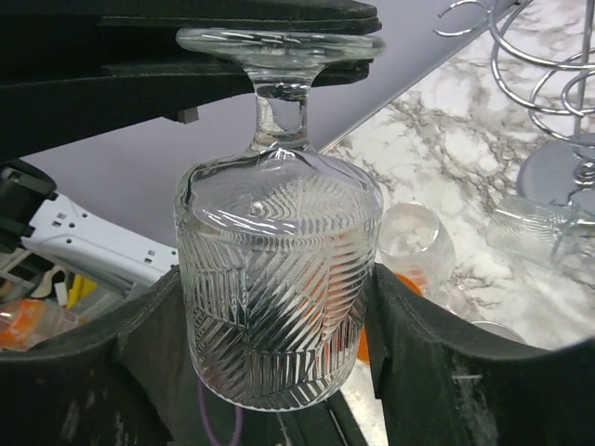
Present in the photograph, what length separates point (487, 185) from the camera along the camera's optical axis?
512 mm

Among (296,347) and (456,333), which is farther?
(296,347)

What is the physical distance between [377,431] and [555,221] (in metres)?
0.30

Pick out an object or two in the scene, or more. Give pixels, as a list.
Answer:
- wine glass (279, 288)

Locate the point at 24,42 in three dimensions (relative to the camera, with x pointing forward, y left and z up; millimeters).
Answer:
(98, 75, 50)

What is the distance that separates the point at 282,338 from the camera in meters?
0.11

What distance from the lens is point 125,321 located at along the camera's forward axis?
89 mm

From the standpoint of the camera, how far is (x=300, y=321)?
11.0cm

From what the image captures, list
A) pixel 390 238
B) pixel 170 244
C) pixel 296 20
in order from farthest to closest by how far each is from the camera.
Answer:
pixel 170 244, pixel 390 238, pixel 296 20

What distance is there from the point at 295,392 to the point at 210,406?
1.564 feet

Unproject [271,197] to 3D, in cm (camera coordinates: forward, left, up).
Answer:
(10.4, 0.8, 0.8)

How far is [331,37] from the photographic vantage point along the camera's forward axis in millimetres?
99

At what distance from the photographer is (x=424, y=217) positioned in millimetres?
324

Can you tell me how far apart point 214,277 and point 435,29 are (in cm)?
77.3

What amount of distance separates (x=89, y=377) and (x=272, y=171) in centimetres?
7.0

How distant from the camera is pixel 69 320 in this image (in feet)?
2.32

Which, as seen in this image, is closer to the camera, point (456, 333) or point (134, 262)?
point (456, 333)

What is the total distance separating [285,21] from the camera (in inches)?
4.12
